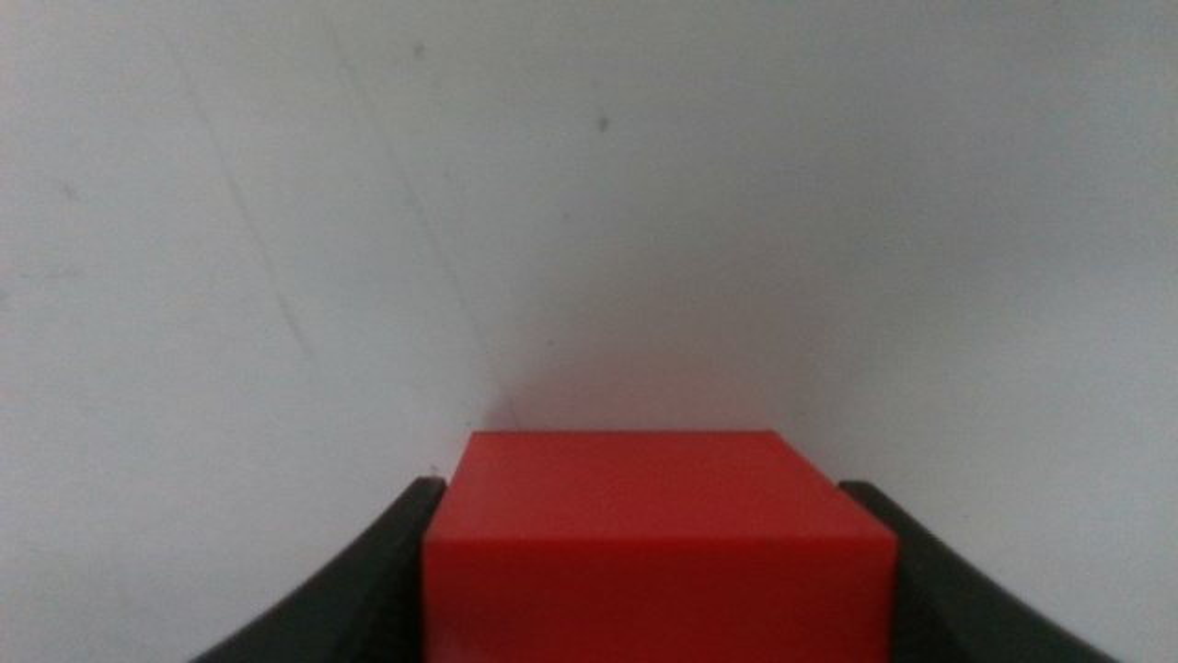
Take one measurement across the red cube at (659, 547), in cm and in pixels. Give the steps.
Actual span: about 5.3 cm
Edges: (424, 547), (895, 547)
Span in the image = 895 - 424 = 471 px
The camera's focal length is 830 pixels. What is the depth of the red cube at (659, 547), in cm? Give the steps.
Depth = focal length * actual span / span in the image = 830 * 5.3 / 471 = 9.3 cm
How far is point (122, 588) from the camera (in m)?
0.139
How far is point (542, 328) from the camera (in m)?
0.135
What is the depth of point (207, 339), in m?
0.133
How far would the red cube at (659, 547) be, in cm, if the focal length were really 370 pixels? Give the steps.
Depth = focal length * actual span / span in the image = 370 * 5.3 / 471 = 4.2 cm
